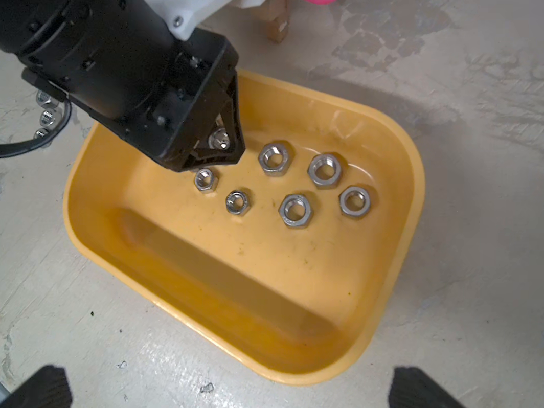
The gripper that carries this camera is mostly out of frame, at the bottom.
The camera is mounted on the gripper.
depth of the yellow storage box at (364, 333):
189 mm
the yellow storage box left or right of hand:
Right
